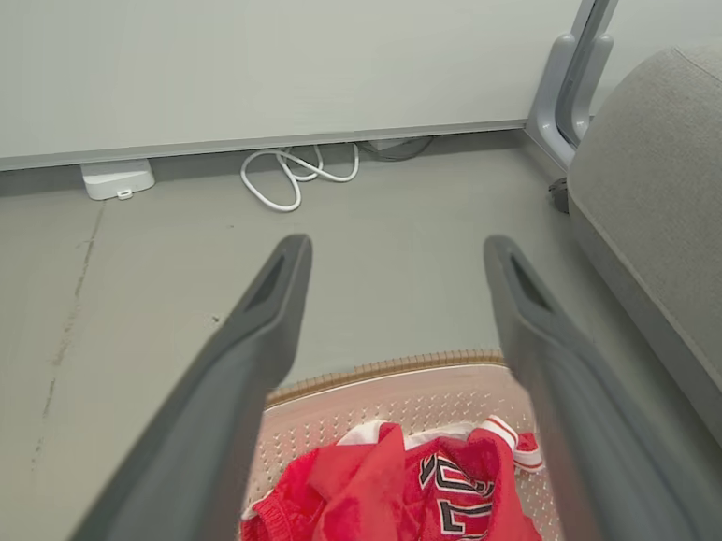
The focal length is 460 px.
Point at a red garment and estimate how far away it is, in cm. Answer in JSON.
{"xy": [378, 503], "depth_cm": 31.4}
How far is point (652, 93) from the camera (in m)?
0.507
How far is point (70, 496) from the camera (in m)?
0.400
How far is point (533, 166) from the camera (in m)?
0.877
